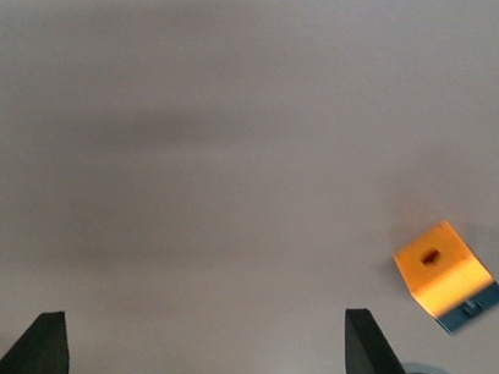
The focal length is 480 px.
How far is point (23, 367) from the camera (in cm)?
11.9
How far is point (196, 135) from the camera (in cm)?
49.6
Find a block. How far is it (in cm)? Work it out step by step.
Pixel: (445, 278)
Edges: (418, 301), (475, 257)
Size in pixels = √((475 − 418)² + (301 − 257)²) = 72 px
True size ≈ 7.0 cm
Distance from the camera = focal length × true size ÷ size in pixels = 480 × 7.0 ÷ 72 = 46.7 cm
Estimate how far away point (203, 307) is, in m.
0.57
